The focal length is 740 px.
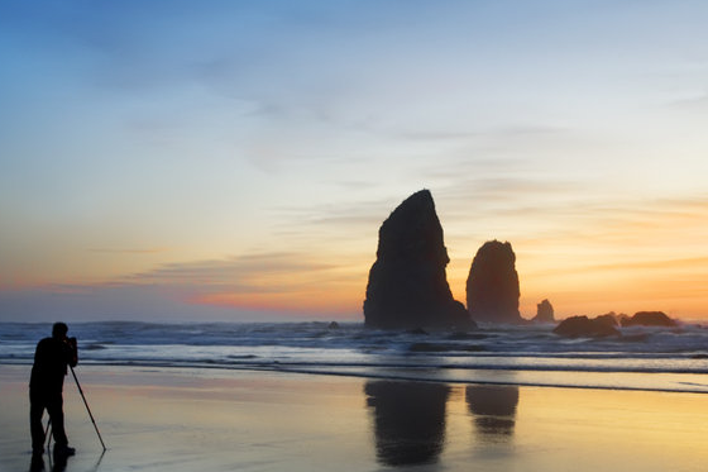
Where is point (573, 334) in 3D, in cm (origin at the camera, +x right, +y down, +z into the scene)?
(1908, 860, 6263)

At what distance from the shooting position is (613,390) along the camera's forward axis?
18935 mm

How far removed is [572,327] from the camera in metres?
65.2

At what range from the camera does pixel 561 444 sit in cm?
1057

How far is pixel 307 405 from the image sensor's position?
1546cm

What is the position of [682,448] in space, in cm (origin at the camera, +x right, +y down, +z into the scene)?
(472, 306, 1019)

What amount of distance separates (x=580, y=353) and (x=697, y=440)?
89.9 feet

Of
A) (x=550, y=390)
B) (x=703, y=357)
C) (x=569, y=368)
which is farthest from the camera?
(x=703, y=357)

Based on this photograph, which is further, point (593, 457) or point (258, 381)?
point (258, 381)

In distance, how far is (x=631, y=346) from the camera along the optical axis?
44.2m

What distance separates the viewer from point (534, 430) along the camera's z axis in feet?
39.2

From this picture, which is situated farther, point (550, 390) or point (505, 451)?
point (550, 390)

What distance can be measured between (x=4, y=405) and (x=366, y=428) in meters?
8.16

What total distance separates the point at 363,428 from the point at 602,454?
4.18 m

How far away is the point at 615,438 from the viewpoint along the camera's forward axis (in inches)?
438

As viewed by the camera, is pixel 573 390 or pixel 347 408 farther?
pixel 573 390

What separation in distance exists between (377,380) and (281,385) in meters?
3.35

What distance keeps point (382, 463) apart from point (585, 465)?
2.59m

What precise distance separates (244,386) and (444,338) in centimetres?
4647

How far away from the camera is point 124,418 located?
13.6 meters

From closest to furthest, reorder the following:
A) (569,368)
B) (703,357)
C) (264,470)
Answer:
(264,470), (569,368), (703,357)

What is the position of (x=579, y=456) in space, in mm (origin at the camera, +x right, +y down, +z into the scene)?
(3047, 2977, 9643)

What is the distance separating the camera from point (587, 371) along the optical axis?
2553cm
